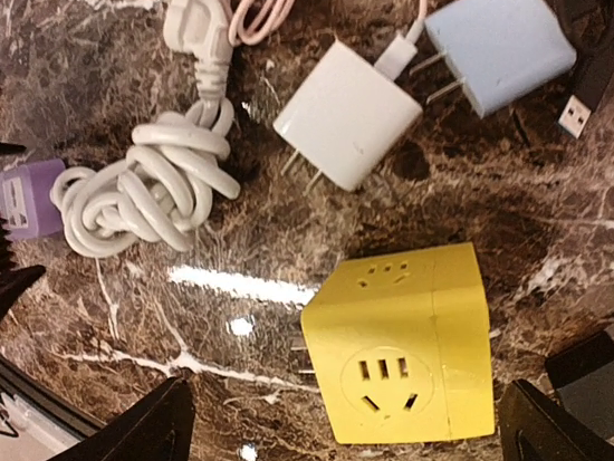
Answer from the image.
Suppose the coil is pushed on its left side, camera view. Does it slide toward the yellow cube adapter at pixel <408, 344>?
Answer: yes
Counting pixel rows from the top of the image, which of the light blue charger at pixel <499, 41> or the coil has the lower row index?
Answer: the light blue charger
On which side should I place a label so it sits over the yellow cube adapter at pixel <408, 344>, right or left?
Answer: right
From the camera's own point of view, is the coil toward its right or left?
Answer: left
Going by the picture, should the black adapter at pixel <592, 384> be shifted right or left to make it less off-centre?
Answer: left
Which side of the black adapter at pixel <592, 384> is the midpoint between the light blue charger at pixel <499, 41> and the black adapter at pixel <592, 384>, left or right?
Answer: left
